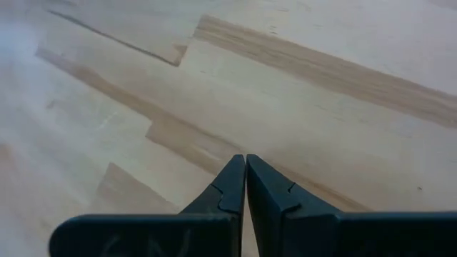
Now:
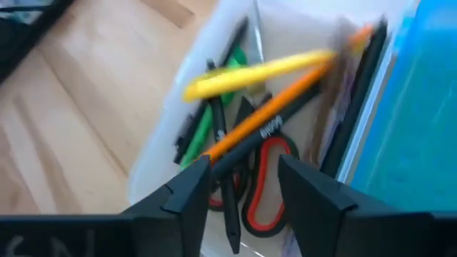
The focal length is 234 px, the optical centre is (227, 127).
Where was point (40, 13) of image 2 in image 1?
out of view
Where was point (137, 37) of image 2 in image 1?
out of view
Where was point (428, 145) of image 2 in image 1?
out of view
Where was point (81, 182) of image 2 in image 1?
out of view
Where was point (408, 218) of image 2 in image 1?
on the gripper
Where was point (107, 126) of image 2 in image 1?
out of view
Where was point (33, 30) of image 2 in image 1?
out of view
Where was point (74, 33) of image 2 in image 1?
out of view
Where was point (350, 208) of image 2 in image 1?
on the gripper
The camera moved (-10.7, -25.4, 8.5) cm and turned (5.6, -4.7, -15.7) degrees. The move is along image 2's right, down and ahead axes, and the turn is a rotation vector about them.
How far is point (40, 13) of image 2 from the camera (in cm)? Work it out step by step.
Same point in image 1: out of view, so can't triangulate
Depth by eye: about 31.1 cm
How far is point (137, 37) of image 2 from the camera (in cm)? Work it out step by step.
Same point in image 1: out of view, so can't triangulate
Depth by eye: about 26.0 cm
